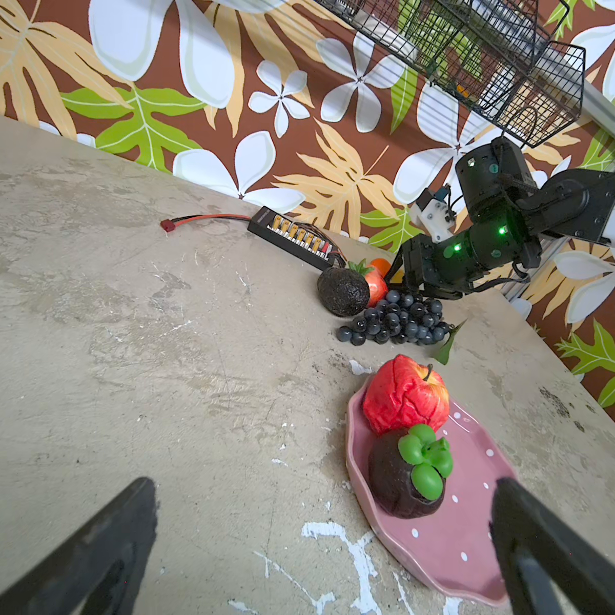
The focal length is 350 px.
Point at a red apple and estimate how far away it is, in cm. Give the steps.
Position in the image: (406, 398)
Endpoints: (365, 397), (446, 389)
Size in pixels = sqrt((446 - 365)^2 + (397 - 389)^2) = 81 px
True size ≈ 7.2 cm
Depth = focal length * true size / size in pixels = 350 * 7.2 / 81 = 31.1 cm
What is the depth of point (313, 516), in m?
0.26
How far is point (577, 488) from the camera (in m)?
0.43
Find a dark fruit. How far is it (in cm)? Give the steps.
Position in the image: (342, 285)
Endpoints: (318, 291), (370, 291)
Size in pixels = 370 - 318 = 52 px
True size ≈ 6.6 cm
Depth = focal length * true size / size in pixels = 350 * 6.6 / 52 = 44.4 cm
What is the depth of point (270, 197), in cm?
63.6
